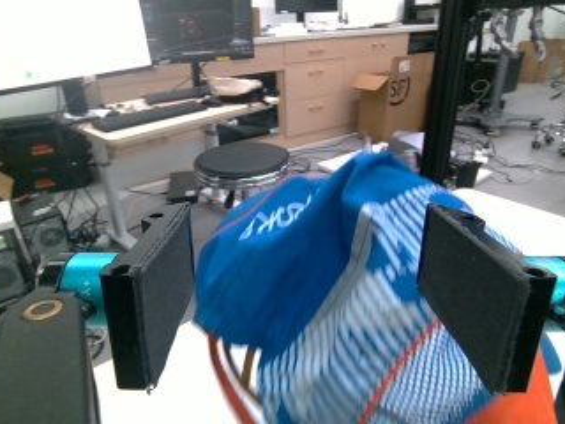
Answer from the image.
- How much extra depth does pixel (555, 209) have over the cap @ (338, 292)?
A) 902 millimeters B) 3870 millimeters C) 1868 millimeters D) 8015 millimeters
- C
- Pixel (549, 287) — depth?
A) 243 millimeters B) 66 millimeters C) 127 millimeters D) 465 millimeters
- B
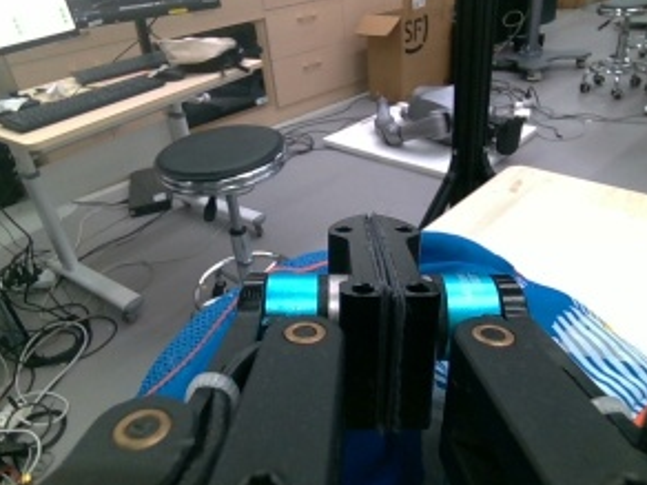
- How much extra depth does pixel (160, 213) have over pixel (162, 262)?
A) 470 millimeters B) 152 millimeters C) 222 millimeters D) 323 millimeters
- D
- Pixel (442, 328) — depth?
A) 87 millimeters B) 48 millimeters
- A
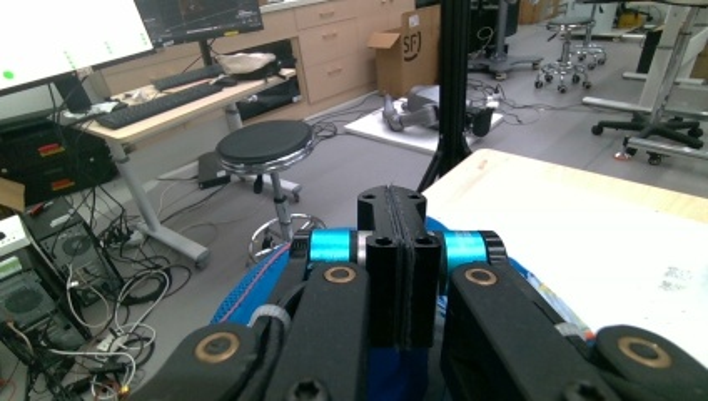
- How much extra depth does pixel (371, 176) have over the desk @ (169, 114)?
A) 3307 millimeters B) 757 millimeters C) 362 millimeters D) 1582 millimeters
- B
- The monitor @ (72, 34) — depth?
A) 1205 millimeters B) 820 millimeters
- A
